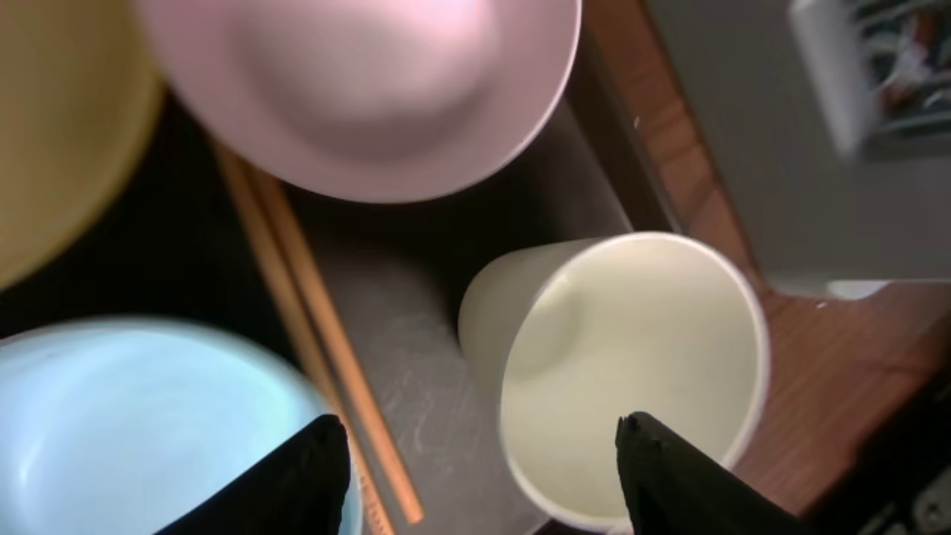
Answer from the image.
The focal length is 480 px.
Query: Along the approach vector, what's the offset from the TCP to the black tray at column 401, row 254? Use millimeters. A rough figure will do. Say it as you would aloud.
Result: Ninety-six millimetres.
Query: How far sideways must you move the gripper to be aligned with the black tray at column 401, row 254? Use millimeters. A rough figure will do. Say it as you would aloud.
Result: Left twenty-nine millimetres.
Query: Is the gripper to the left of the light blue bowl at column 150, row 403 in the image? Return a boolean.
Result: False
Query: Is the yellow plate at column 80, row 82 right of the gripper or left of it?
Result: Left.
